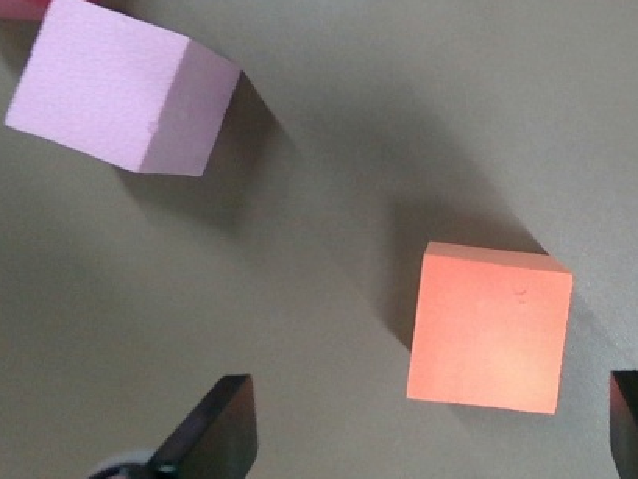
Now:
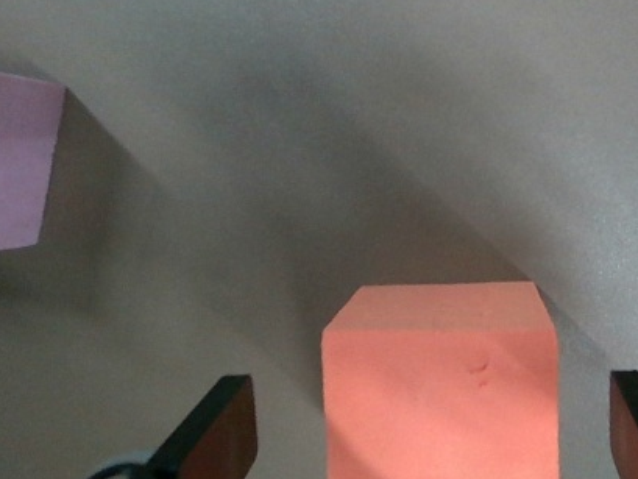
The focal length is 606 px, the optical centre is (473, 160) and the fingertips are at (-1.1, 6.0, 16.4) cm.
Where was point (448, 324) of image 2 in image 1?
[504, 263]
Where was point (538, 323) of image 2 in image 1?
[561, 272]
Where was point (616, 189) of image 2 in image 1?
[617, 200]
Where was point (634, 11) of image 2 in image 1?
out of view
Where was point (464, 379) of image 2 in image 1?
[510, 297]
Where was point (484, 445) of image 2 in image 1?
[516, 342]
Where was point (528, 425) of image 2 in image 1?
[545, 333]
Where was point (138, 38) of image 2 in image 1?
[296, 46]
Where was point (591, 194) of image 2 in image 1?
[599, 201]
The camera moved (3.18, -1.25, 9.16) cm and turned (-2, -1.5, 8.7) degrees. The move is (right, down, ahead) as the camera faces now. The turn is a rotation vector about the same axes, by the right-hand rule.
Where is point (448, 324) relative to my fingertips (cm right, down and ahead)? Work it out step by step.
In image 1: (504, 263)
Lens distortion: small
Corrected for the turn = (504, 263) rotated by (2, 1.5, -8.7) degrees = (533, 235)
Shift in y = 235 - 324 = -89 px
Pixels from centre = 235 - 160 = 75 px
Depth = (focal length × move down - pixels from centre × move ahead) / shift = (606 × (-1.25) - 75 × 9.16) / (-89) = (-757.5 - 687) / (-89) = -1444.5 / (-89) = 16.2 cm
Right of the camera = (x - centre x) × depth / focal length = (448 - 473) × 16.2 / 606 = -0.7 cm
Down from the camera = (y - centre y) × depth / focal length = (324 - 160) × 16.2 / 606 = 4.4 cm
From the fingertips = (right, down, depth) - fingertips = (-0.7, 4.4, 16.2) - (-1.1, 6.0, 16.4) = (0.4, -1.6, -0.2) cm
Is that point where the fingertips would close? maybe
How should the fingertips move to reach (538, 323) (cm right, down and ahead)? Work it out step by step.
In image 1: (561, 272)
Lens distortion: small
Corrected for the turn = (561, 272) rotated by (2, 1.5, -8.7) degrees = (591, 235)
Shift in y = 235 - 323 = -88 px
Pixels from centre = 235 - 160 = 75 px
Depth = (focal length × move down - pixels from centre × move ahead) / shift = (606 × (-1.25) - 75 × 9.16) / (-88) = (-757.5 - 687) / (-88) = -1444.5 / (-88) = 16.4 cm
Right of the camera = (x - centre x) × depth / focal length = (538 - 473) × 16.4 / 606 = 1.8 cm
Down from the camera = (y - centre y) × depth / focal length = (323 - 160) × 16.4 / 606 = 4.4 cm
From the fingertips = (right, down, depth) - fingertips = (1.8, 4.4, 16.4) - (-1.1, 6.0, 16.4) = (2.9, -1.6, 0.0) cm
Is that point where the fingertips would close? maybe
